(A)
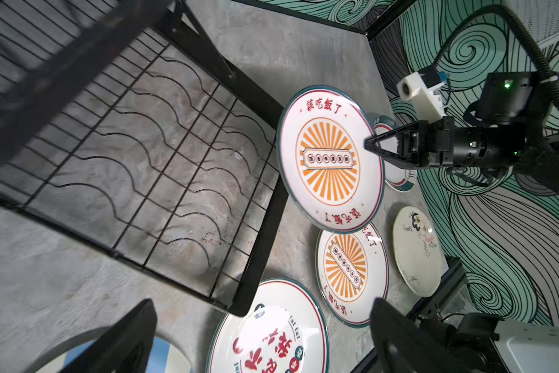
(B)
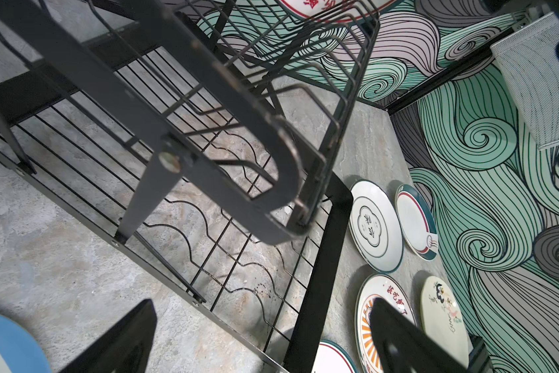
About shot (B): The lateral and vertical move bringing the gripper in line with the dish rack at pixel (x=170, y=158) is 30 millimetres left and 61 millimetres up.
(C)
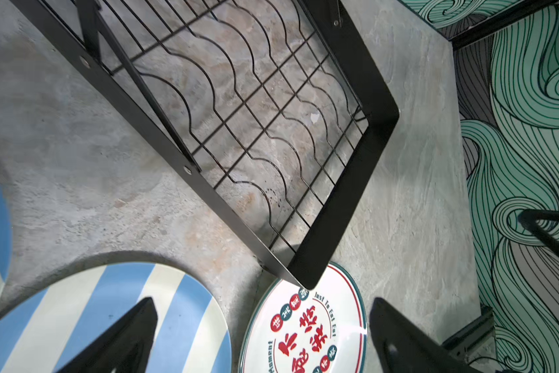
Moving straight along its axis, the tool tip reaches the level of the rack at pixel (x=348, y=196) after 170 millimetres.
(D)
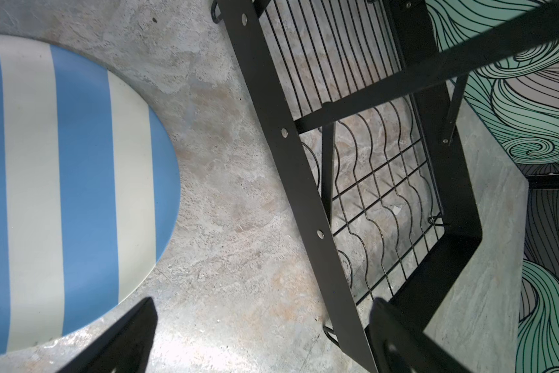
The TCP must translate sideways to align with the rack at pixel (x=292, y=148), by 26 millimetres right.
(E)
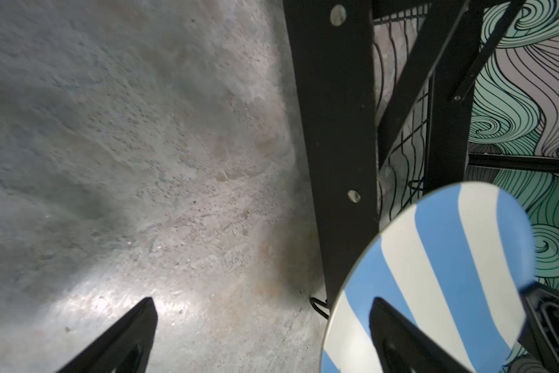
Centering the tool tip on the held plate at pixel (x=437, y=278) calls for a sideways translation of 125 millimetres right.
